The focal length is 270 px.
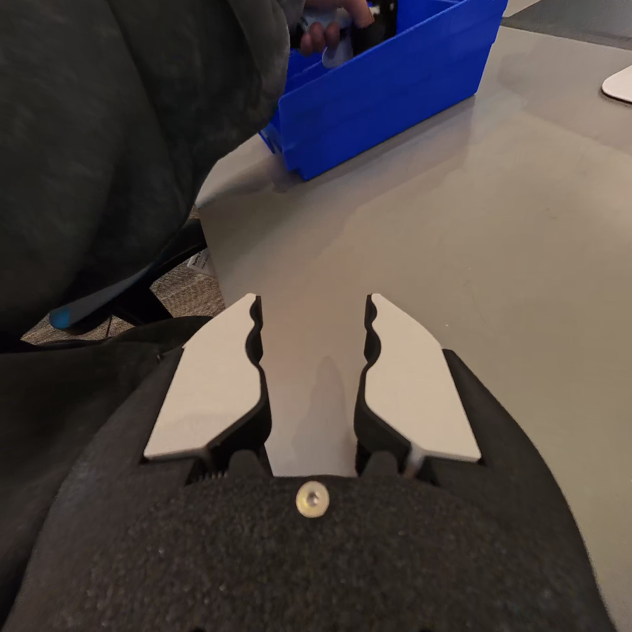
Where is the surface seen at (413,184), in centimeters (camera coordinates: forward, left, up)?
(30.9, -11.4, 15.3)

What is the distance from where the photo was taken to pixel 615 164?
0.252 m

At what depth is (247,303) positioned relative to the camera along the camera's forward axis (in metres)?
0.115

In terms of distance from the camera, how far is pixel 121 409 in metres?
0.069

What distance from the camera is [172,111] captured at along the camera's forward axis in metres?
0.253

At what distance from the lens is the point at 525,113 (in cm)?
31.9

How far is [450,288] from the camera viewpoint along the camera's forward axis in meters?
0.233

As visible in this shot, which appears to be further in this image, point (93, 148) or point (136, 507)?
point (93, 148)

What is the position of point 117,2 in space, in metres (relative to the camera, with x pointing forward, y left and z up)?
(0.196, 0.147, 0.232)

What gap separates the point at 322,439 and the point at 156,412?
154 millimetres

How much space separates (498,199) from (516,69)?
265 mm

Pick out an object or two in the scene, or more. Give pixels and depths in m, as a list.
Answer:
- grey table (479, 239): 0.250 m

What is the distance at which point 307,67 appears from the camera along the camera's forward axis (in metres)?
0.423

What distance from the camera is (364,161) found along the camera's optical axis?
353mm

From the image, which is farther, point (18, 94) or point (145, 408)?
point (18, 94)

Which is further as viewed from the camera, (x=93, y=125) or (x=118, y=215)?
(x=118, y=215)

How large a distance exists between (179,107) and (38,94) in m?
0.112

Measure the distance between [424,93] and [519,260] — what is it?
0.826 feet
